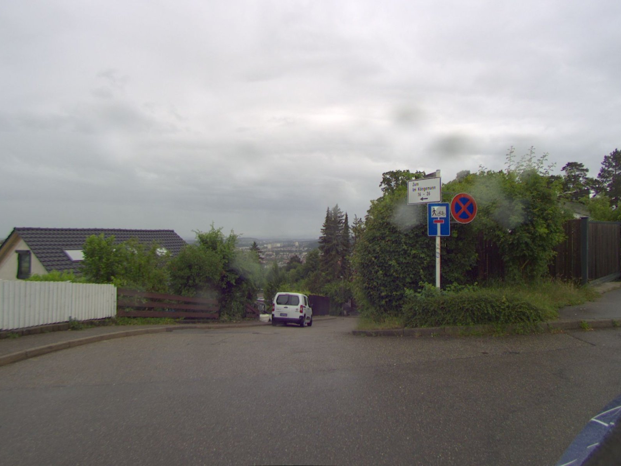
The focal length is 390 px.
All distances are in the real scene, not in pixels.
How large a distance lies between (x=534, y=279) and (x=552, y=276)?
2.54 feet

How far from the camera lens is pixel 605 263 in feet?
31.4

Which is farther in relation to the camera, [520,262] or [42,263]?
[42,263]

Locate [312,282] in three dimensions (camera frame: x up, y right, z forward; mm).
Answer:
(-9224, 386, 75619)

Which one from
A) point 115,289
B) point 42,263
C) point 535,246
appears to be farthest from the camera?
point 42,263

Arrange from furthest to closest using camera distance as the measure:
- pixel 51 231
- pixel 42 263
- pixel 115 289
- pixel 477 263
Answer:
pixel 51 231 → pixel 42 263 → pixel 115 289 → pixel 477 263

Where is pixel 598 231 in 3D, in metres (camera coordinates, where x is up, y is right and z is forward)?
(0.05, 6.80, 9.42)

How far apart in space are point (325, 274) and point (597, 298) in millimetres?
58219

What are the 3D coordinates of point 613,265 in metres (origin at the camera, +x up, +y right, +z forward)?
(-0.79, 7.81, 10.32)

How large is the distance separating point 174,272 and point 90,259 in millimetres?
5137

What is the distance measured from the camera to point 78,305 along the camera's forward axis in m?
9.07

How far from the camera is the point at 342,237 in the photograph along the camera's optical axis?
68.3 metres

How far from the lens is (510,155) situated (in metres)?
7.72

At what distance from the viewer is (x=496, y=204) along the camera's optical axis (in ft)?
25.0

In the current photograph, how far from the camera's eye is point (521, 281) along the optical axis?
7738 mm

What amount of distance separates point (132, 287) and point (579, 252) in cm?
1162

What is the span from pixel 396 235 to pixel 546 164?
3003 mm

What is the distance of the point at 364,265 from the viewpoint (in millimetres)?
8923

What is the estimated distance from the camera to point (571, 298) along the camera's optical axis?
7503 mm

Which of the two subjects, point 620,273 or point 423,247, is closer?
point 423,247

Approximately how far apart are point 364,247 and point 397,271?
113cm

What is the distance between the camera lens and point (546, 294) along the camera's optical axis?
24.0ft

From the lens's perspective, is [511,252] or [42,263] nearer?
[511,252]
